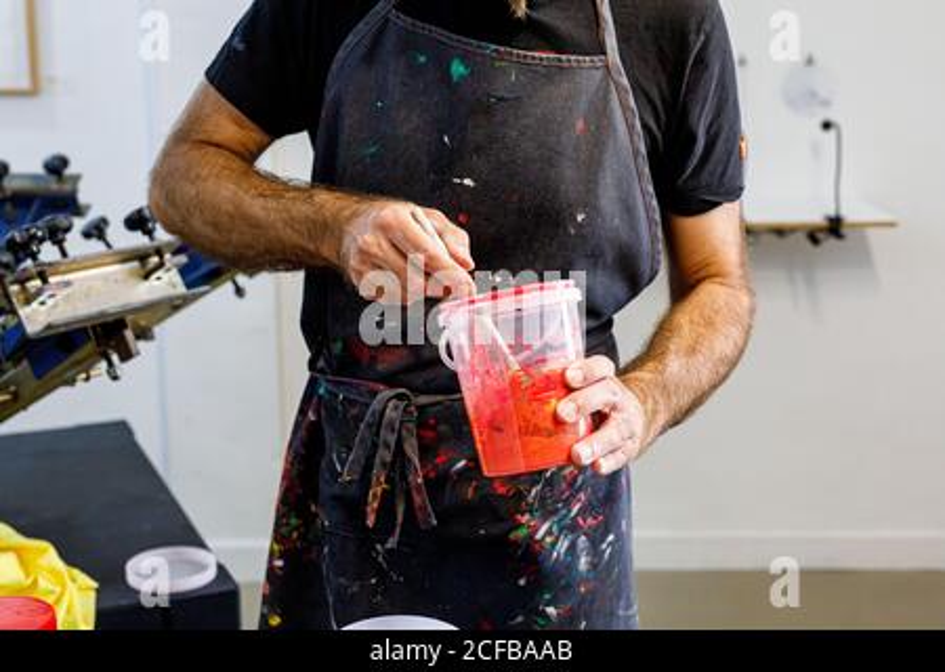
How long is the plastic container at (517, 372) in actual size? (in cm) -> 16 centimetres
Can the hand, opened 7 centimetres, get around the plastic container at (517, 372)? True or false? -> false
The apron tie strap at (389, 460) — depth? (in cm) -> 200 centimetres
